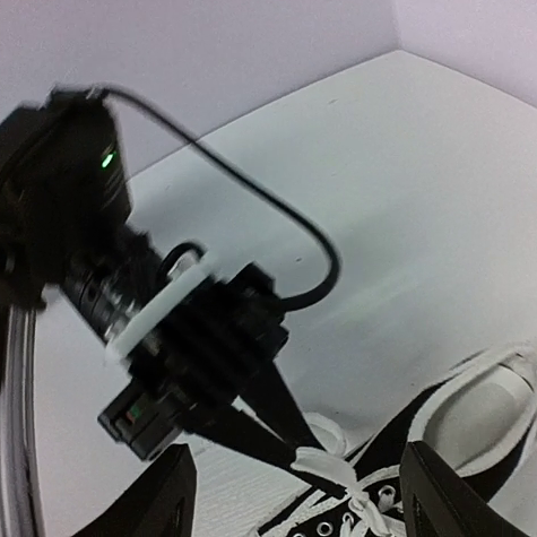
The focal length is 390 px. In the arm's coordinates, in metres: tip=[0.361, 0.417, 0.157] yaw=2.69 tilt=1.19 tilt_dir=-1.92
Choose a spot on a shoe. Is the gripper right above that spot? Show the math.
Shoe: pixel (481, 417)
Where the gripper would land: (368, 509)
Offset right in the picture ≈ 0.074 m
Offset up in the picture ≈ 0.039 m
Picture right, in the arm's axes = (cos(yaw), sin(yaw)) = (cos(2.69), sin(2.69)) = (-0.900, 0.436)
Picture up, in the arm's axes = (-sin(yaw), cos(yaw)) = (-0.436, -0.900)
Move = offset right × picture right + offset up × picture up = 0.074 × (-0.900, 0.436) + 0.039 × (-0.436, -0.900) = (-0.084, -0.003) m
Goal = tip + move = (0.361, 0.417) + (-0.084, -0.003) = (0.277, 0.414) m
Length of the move = √((-0.084)² + (-0.003)²) = 0.084 m
Lined up (within 0.02 m)? 0.084 ≥ 0.02, so no
